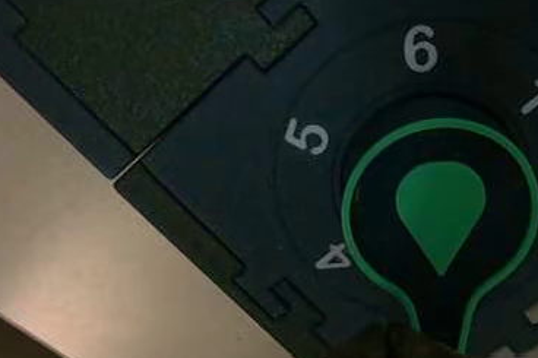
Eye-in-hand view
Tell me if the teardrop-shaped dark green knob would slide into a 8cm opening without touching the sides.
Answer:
Yes.
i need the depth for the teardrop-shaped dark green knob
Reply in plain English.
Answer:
The depth is 12.9cm.
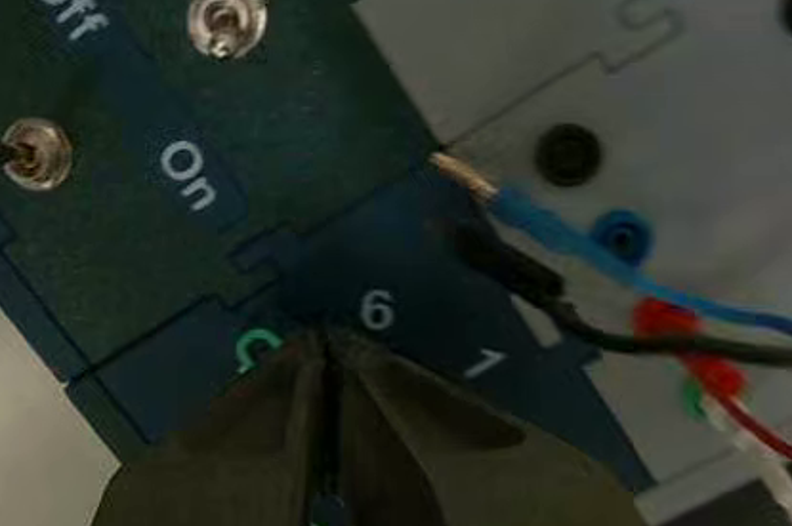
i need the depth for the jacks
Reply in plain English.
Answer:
The depth is 17.5cm.
